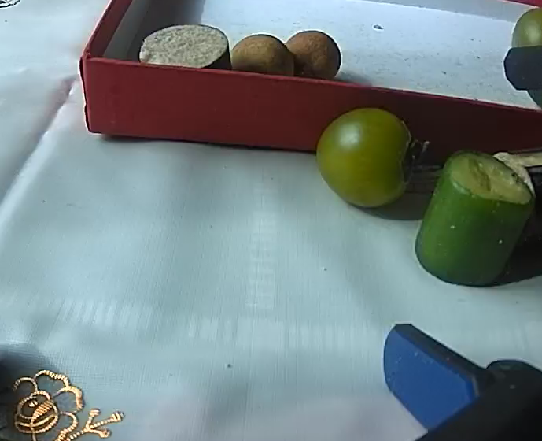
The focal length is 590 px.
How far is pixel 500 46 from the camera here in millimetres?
339

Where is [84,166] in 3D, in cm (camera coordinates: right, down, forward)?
(-7.0, -2.0, 21.2)

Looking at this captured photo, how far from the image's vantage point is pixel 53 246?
0.18m

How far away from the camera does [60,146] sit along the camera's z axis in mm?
220

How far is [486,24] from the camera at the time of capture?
1.196ft

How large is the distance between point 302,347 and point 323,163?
0.231 feet

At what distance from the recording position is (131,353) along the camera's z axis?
0.15 metres

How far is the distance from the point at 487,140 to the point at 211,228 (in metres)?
0.11

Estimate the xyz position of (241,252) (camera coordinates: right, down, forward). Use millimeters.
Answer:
(-9, 10, 186)

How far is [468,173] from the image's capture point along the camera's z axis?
0.587 feet

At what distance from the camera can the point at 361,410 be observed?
0.472 ft

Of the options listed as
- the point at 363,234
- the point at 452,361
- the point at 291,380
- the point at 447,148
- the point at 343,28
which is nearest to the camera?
the point at 452,361

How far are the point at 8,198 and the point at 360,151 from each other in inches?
4.88

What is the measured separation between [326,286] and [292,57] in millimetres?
113

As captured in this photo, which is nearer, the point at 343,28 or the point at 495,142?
the point at 495,142

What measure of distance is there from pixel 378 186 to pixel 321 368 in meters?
0.07

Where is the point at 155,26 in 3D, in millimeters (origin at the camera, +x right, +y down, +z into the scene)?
(-62, -107, 306)

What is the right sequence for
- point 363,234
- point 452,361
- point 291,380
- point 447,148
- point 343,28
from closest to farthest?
point 452,361
point 291,380
point 363,234
point 447,148
point 343,28

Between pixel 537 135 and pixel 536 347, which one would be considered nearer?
pixel 536 347

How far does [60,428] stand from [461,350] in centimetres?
11.3

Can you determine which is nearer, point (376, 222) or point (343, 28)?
point (376, 222)

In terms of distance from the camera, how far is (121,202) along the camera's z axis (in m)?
0.20

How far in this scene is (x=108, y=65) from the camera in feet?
0.67
